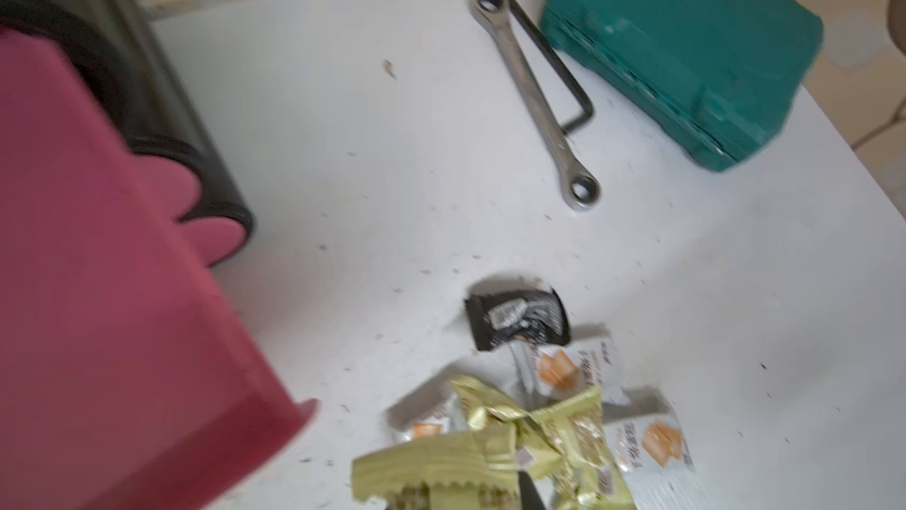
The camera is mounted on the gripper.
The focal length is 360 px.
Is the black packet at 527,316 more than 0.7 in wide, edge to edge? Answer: yep
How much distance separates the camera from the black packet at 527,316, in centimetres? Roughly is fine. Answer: That's 27 cm.
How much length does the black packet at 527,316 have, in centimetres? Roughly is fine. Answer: Estimated 7 cm.
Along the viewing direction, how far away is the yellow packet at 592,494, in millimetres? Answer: The depth is 250 mm.
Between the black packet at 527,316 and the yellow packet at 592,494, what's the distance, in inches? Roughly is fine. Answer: Best guess: 5 in.
